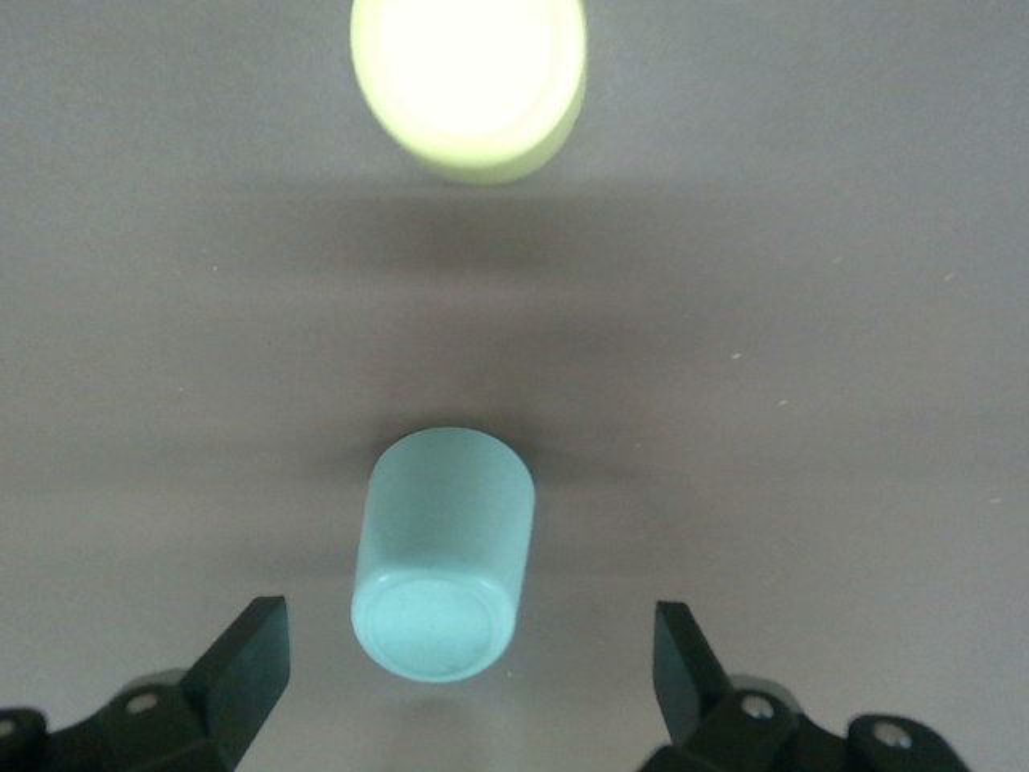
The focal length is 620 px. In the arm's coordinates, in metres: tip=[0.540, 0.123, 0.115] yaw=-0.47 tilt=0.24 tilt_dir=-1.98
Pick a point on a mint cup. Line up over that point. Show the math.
Mint cup: pixel (452, 497)
Where the gripper would land: (486, 438)
Gap right in the image ≈ -0.012 m
Gap up in the image ≈ -0.006 m
Image right, in the arm's axes = (cos(yaw), sin(yaw)) = (cos(-0.47), sin(-0.47)) = (0.892, -0.453)
Image up, in the arm's axes = (-sin(yaw), cos(yaw)) = (0.453, 0.892)
Move = gap right * image right + gap up * image up = -0.012 * (0.892, -0.453) + (-0.006) * (0.453, 0.892) = (-0.013, 0.000) m
Target = tip + move = (0.540, 0.123) + (-0.013, 0.000) = (0.527, 0.123) m
Length of the move = sqrt((-0.013)^2 + 0.000^2) = 0.013 m
Lined up before moving (within 0.02 m)? 0.013 < 0.02, so yes
